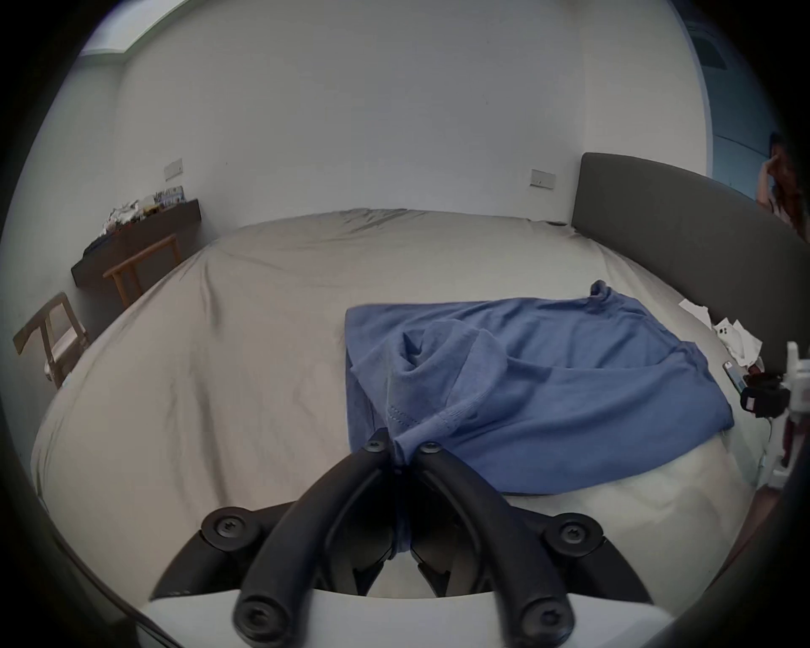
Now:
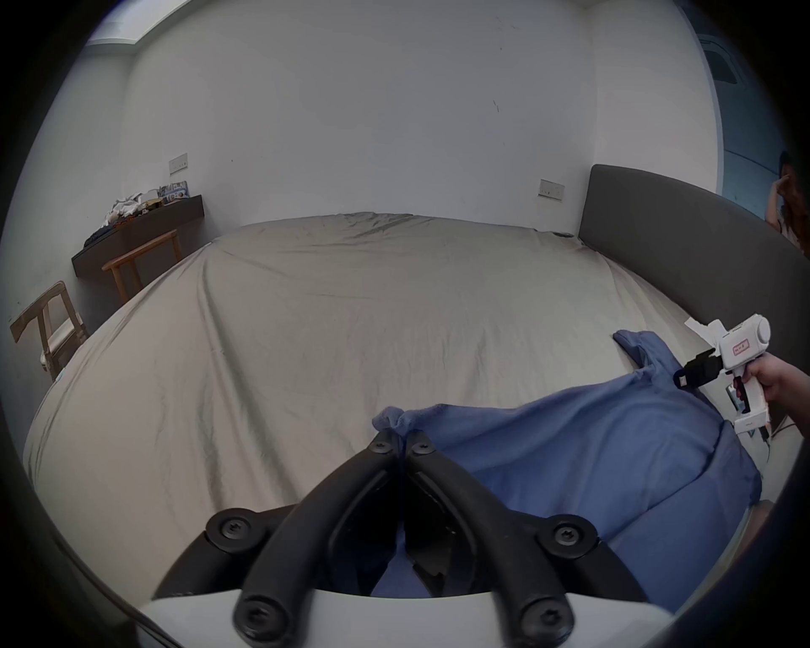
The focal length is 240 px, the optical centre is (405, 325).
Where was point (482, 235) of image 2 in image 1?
[475, 226]
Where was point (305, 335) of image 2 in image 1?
[307, 321]
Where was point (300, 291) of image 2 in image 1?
[300, 283]
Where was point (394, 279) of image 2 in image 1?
[390, 268]
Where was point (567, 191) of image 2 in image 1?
[558, 180]
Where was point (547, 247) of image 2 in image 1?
[539, 236]
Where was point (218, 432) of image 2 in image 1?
[227, 412]
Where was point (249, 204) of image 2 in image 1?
[245, 206]
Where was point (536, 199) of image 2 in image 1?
[528, 189]
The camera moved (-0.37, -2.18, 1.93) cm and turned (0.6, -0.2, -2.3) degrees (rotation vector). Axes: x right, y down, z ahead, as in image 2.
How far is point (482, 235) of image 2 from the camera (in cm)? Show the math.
Same point in image 1: (475, 226)
Lens distortion: small
Corrected for the turn = (475, 226) rotated by (-0.6, 0.2, 2.3) degrees = (479, 232)
Disparity in x = 479 - 482 = -3 px, too small to triangulate
Estimated depth ≈ 87.7 cm
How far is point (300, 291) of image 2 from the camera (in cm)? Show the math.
Same point in image 1: (300, 283)
Lens distortion: small
Corrected for the turn = (300, 283) rotated by (-0.6, 0.2, 2.3) degrees = (303, 282)
Disparity in y = 282 - 291 = -9 px, too small to triangulate
Estimated depth ≈ 43.0 cm
